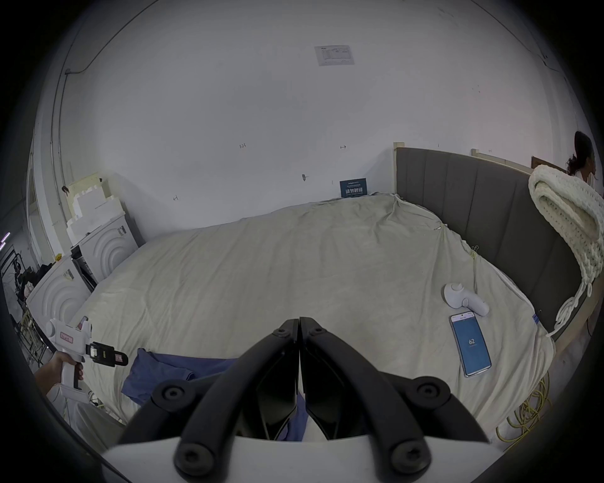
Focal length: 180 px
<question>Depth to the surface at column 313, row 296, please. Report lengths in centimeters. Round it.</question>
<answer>45 cm.</answer>
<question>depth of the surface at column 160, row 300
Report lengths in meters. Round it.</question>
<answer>0.51 m.</answer>
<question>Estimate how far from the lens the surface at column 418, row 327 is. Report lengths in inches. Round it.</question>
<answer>12 in.</answer>
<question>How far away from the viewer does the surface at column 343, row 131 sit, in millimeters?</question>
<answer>944 mm.</answer>
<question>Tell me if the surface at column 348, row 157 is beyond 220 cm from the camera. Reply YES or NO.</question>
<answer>NO.</answer>
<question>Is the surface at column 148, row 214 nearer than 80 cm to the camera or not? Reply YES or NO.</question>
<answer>NO.</answer>
